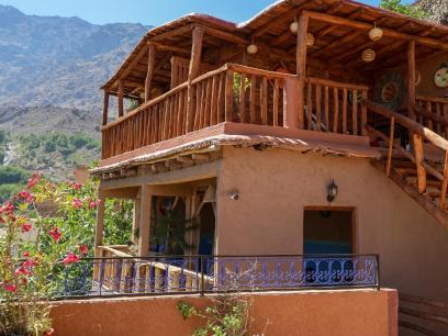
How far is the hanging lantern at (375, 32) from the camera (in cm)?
850.8
